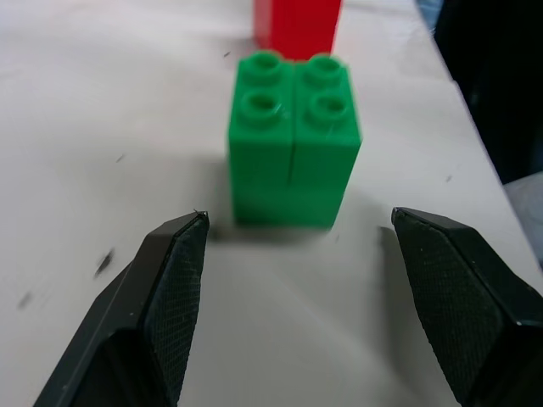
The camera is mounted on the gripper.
> How big is the green cube at (x=288, y=140) along its longest side?
5 centimetres.
> The green cube at (x=288, y=140) or the red cube at (x=296, y=25): which one is farther away from the camera?
The red cube.
> Would the green cube at (x=288, y=140) make it through a 6.1 centimetres-wide passage?
Yes.
